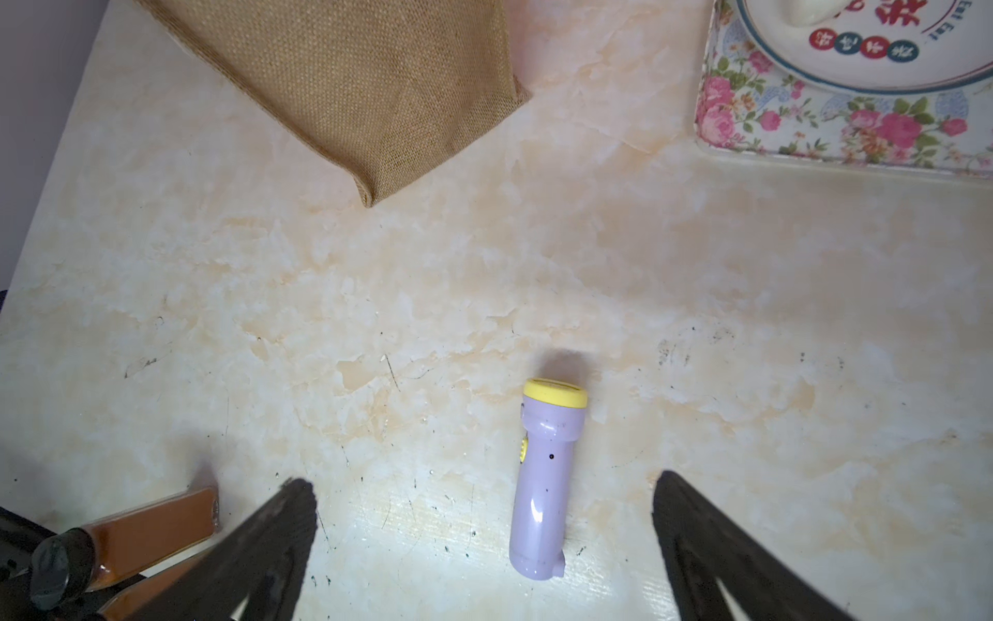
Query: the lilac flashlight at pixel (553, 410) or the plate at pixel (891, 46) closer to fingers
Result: lilac flashlight
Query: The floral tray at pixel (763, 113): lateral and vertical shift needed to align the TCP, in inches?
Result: 8.7 to the right; 3.5 up
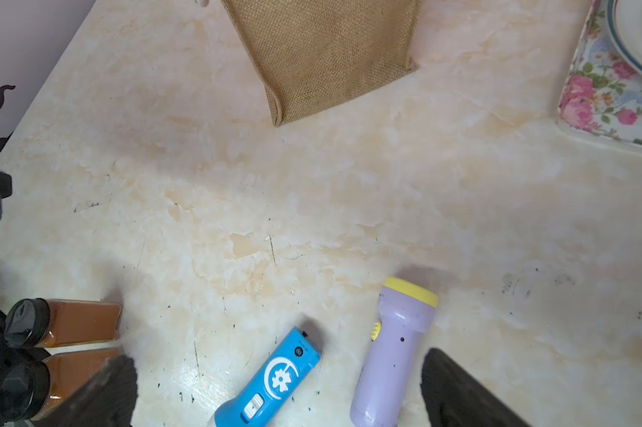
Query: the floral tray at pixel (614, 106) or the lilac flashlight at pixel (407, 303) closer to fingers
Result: lilac flashlight
